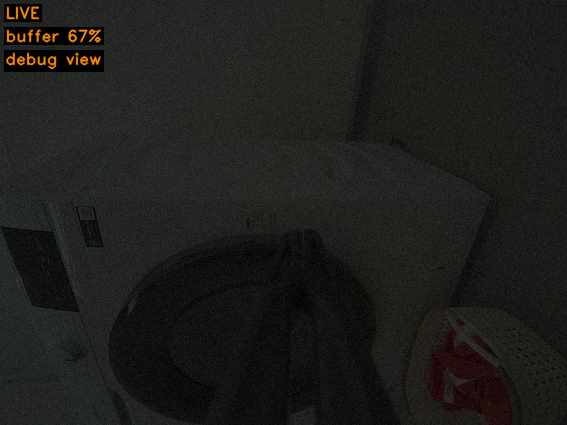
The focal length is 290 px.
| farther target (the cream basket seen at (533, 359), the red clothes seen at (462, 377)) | the red clothes |
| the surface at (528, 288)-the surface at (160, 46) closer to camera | the surface at (528, 288) |
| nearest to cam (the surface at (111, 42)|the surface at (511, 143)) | the surface at (511, 143) |
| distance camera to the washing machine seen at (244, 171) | 51.4 cm |
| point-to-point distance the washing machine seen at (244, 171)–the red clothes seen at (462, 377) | 50.5 cm |
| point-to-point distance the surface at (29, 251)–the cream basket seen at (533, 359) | 71.5 cm |
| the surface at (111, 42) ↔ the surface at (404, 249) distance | 91.0 cm |
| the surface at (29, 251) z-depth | 41.1 cm |
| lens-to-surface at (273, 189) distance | 44.4 cm |
